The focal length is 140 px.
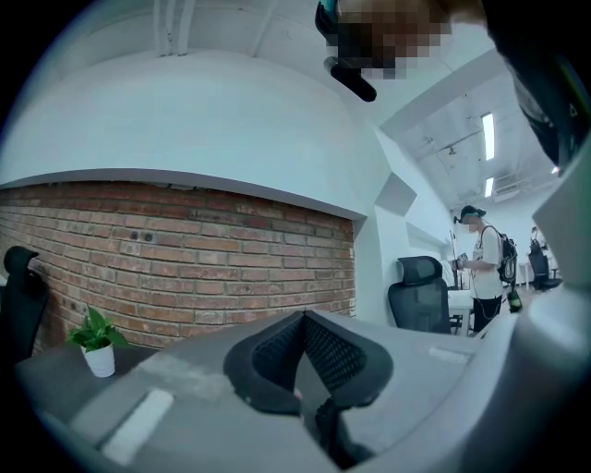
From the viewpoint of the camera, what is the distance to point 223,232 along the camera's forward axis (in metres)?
0.534

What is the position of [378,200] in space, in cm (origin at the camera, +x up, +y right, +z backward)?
(22.3, 46.7, -72.9)

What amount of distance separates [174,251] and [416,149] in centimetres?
315.0

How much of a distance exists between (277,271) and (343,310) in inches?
17.55

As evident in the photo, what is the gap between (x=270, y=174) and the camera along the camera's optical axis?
532 millimetres

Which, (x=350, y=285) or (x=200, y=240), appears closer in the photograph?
(x=200, y=240)

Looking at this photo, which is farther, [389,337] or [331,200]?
[331,200]

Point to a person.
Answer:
(484, 268)

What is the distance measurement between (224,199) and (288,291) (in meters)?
0.500

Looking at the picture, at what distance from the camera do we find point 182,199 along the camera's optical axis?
474 millimetres

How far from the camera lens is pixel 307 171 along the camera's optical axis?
629mm

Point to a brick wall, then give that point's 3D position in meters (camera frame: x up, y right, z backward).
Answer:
(185,248), at (-0.042, -0.435, -0.452)

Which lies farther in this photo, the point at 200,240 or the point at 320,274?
the point at 320,274

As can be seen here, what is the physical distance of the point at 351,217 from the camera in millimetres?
788

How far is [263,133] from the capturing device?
56.2 cm

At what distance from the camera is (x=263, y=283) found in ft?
1.849

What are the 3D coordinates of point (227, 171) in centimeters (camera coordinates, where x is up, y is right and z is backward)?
(24.7, -25.8, -45.2)

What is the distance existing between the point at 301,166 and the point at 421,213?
147.0 cm

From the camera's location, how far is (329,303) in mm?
680
